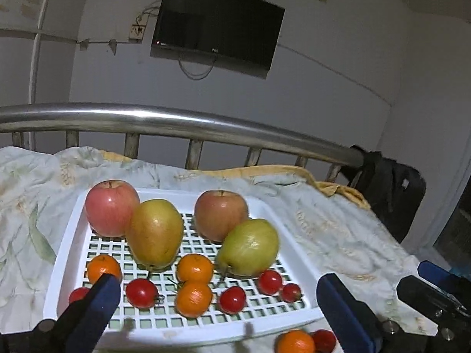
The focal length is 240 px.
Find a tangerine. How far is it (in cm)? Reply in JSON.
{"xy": [102, 264], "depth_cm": 21.5}
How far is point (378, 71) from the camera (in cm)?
150.9
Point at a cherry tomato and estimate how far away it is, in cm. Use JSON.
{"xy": [269, 281], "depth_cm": 26.5}
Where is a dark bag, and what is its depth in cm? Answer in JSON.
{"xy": [394, 187], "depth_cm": 68.3}
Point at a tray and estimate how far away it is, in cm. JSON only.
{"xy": [162, 331], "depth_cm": 17.7}
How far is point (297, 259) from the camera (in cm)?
32.0
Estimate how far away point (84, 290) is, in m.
0.186
